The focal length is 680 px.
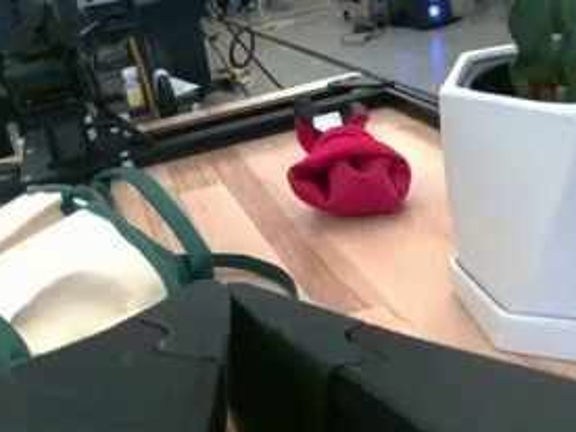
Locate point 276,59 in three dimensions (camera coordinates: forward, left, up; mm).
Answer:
(4825, 97, 1108)

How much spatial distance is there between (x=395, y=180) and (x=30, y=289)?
32.6 centimetres

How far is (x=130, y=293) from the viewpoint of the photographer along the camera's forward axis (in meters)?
0.335

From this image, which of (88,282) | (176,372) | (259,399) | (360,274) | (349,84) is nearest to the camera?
(176,372)

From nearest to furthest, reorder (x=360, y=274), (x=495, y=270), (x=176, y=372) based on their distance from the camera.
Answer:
1. (x=176, y=372)
2. (x=495, y=270)
3. (x=360, y=274)

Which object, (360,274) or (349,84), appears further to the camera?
(349,84)

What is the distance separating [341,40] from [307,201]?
15.926 ft

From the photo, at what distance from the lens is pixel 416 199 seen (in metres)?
0.582

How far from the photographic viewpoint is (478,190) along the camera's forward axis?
37.4 cm

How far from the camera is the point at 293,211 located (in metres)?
0.591

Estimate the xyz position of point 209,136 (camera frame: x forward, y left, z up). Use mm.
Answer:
(774, 92, 91)

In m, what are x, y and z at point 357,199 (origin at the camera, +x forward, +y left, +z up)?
(0.549, -0.052, 0.013)

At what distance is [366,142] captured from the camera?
566mm

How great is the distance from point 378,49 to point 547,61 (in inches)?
181.47

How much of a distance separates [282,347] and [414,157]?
0.606 m

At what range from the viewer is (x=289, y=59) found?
4775 millimetres

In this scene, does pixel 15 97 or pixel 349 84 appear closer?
pixel 15 97

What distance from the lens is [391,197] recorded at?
55.3cm

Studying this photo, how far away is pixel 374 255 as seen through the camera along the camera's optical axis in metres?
0.503

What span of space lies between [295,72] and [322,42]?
800 mm

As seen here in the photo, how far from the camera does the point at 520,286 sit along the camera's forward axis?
1.229 ft

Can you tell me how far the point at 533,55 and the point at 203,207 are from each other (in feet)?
1.091

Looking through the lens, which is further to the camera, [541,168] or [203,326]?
[541,168]
